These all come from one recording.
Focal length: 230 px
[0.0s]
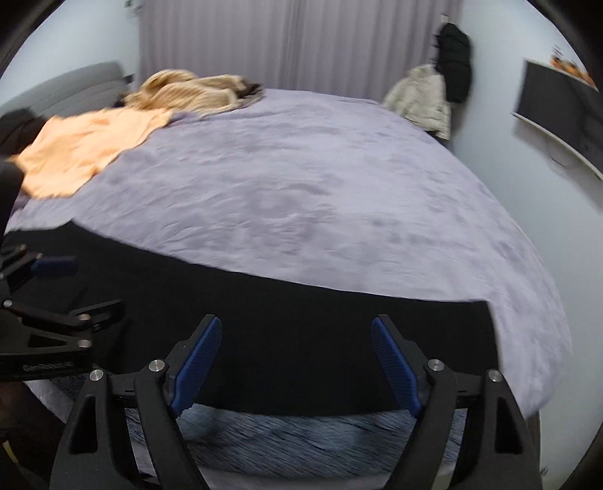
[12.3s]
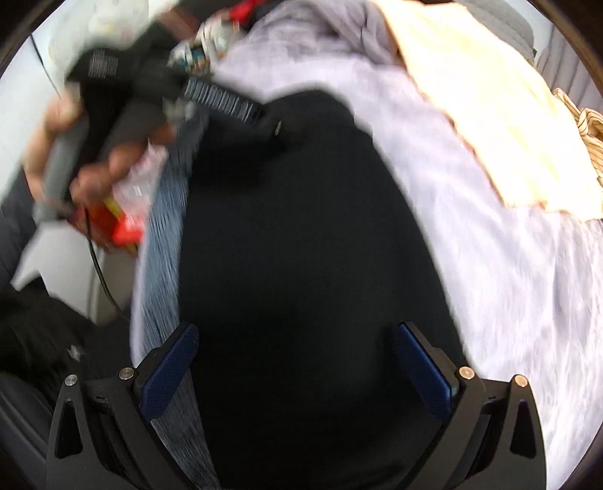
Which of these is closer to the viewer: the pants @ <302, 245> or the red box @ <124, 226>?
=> The pants
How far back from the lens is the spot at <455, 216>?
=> Around 0.157 m
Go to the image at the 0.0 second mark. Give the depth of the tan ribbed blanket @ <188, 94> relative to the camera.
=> Around 0.687 m
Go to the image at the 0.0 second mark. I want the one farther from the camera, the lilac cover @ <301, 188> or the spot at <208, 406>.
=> The lilac cover @ <301, 188>
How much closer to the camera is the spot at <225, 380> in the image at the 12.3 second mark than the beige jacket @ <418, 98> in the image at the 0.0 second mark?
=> 1.178 m
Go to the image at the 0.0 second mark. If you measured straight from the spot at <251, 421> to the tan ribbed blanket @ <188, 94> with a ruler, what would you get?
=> Around 1.031 m
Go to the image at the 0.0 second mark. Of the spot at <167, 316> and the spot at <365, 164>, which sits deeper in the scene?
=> The spot at <365, 164>
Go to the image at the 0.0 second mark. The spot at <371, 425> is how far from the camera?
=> Around 0.116 m
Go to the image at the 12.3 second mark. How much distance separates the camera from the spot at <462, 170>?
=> Around 0.178 m
